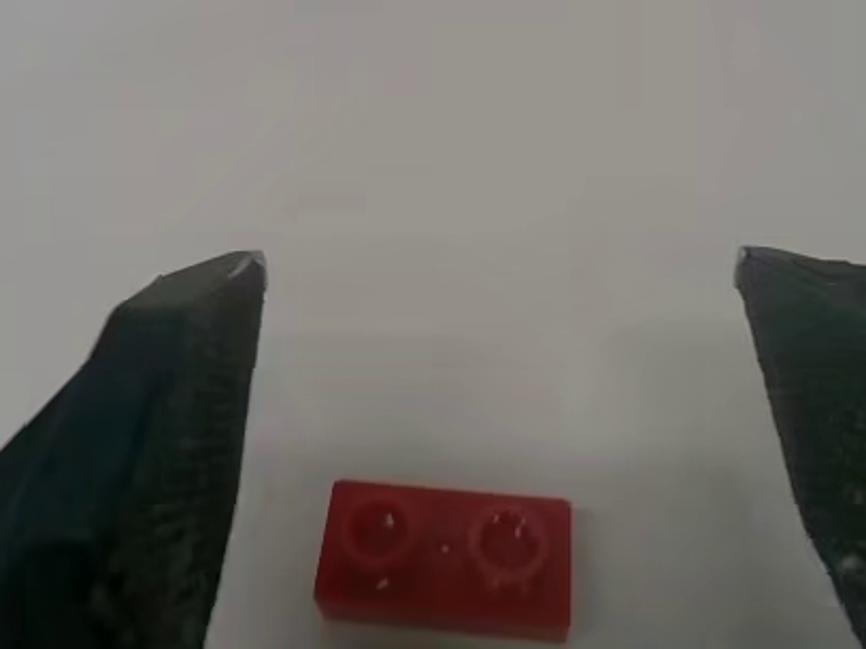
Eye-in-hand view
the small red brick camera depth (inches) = 4
